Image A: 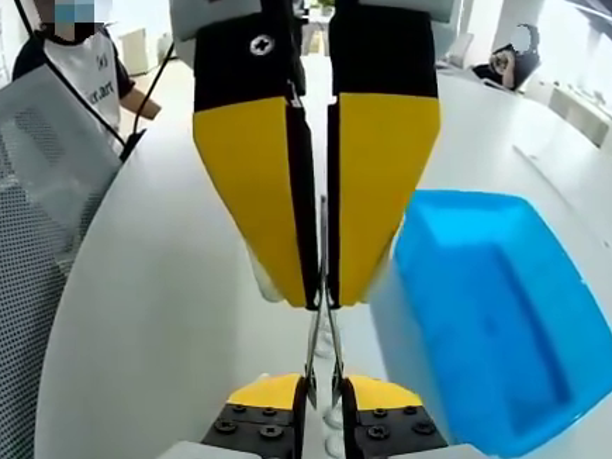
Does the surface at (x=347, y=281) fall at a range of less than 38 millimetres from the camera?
no

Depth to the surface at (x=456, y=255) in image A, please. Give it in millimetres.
213 millimetres

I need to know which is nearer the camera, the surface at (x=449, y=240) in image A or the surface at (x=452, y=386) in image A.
the surface at (x=452, y=386) in image A

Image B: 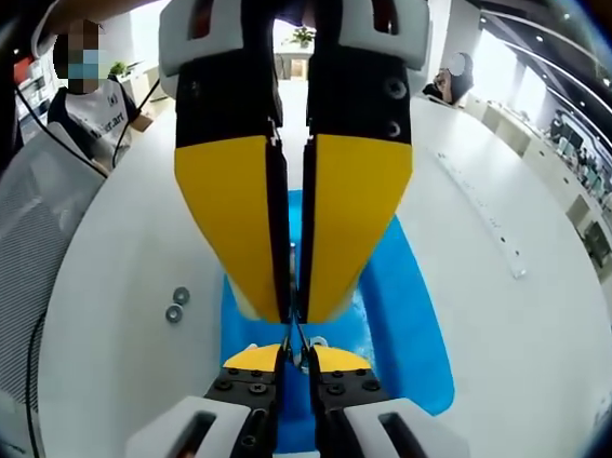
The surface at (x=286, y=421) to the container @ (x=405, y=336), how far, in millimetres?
99 millimetres

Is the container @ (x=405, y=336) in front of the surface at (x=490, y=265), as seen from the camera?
yes

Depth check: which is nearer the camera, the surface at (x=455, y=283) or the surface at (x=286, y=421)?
the surface at (x=286, y=421)

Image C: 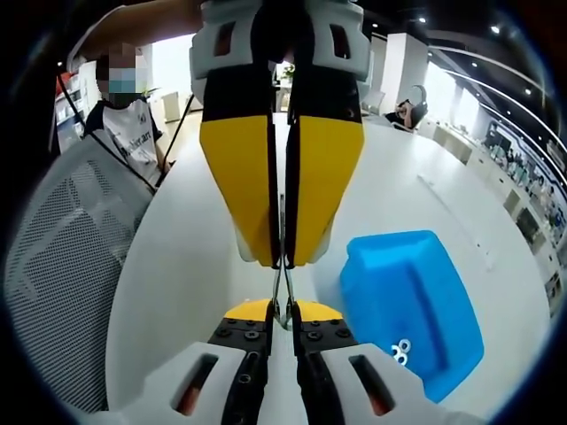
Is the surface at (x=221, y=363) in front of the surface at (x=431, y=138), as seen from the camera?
yes

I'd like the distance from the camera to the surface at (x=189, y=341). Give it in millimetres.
123 millimetres

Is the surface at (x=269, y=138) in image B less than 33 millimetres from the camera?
no

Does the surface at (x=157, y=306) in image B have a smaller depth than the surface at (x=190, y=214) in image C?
yes

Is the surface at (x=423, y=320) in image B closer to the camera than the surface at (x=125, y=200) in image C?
yes

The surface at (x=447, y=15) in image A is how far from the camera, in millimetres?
50 millimetres

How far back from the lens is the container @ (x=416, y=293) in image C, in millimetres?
164 millimetres

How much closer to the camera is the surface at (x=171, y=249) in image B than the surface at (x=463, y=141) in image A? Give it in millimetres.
189 millimetres

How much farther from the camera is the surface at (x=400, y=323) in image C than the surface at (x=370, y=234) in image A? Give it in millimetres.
80 millimetres

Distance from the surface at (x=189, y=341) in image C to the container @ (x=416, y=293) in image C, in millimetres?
241 millimetres

